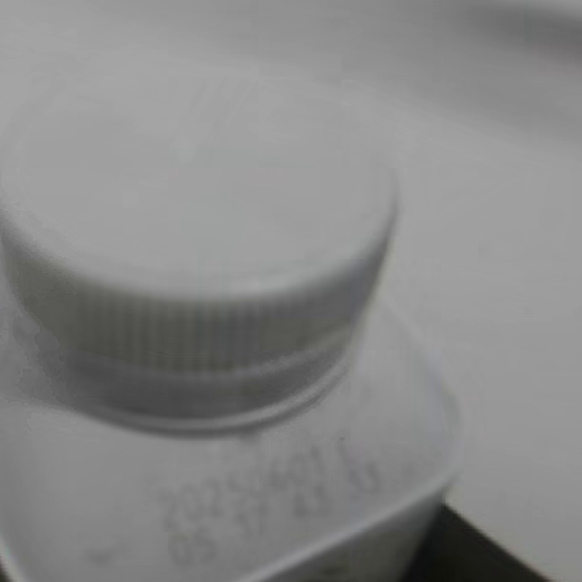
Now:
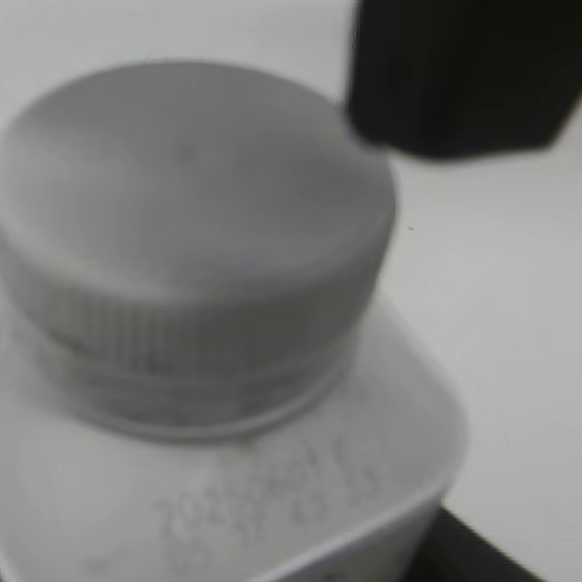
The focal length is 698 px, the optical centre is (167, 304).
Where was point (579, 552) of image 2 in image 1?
out of view
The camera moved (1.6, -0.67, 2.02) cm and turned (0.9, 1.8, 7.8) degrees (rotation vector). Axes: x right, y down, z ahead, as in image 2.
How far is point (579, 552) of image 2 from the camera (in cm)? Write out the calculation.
Match in image 1: out of view, so can't triangulate
Depth by eye ≈ 14.9 cm
